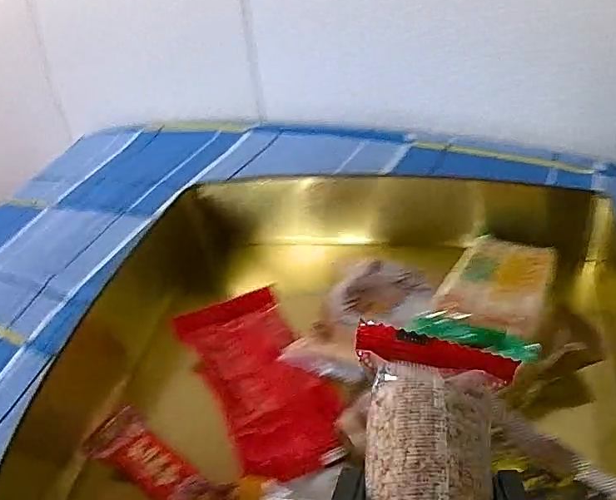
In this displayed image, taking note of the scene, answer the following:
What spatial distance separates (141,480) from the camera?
7.92 inches

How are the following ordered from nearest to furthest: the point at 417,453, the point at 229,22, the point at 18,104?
the point at 417,453 < the point at 229,22 < the point at 18,104

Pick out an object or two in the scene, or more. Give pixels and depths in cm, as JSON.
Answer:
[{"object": "orange-yellow pack", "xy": [499, 276], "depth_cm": 25.4}, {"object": "gold-lined box", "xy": [41, 434], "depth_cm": 21.1}, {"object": "red wrapper", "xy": [257, 384], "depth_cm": 23.4}]

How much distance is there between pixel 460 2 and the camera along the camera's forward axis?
40.4cm

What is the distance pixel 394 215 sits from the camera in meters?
0.325

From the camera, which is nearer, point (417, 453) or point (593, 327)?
point (417, 453)

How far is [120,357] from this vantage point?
0.911 feet

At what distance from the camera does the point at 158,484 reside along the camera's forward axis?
19.7 cm

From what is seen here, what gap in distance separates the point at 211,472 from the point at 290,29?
0.427m

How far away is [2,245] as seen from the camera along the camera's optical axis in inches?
18.49

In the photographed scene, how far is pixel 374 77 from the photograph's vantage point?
0.486 m

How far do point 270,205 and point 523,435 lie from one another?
229 mm

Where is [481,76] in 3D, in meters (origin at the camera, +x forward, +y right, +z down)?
(0.434, 0.149, -0.166)

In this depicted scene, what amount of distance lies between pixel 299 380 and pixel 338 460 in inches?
1.89

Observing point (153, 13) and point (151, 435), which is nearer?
point (151, 435)

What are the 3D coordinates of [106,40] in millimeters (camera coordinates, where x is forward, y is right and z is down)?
(605, -278, -284)

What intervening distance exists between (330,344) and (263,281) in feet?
0.337

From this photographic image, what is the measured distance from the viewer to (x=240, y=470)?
0.712 feet
